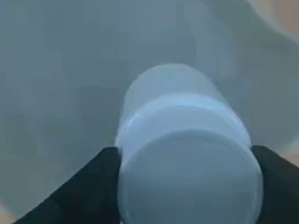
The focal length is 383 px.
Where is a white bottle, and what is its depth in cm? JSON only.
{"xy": [181, 167], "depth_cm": 8.4}
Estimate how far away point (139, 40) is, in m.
0.227
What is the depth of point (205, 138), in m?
0.083
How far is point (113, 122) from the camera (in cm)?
23.3
